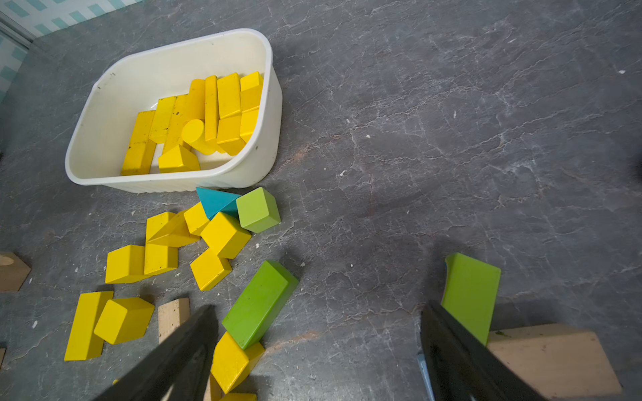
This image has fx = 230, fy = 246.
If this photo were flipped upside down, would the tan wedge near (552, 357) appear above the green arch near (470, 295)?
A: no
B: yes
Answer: B
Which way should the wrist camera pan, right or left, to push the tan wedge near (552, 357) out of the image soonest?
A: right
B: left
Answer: B
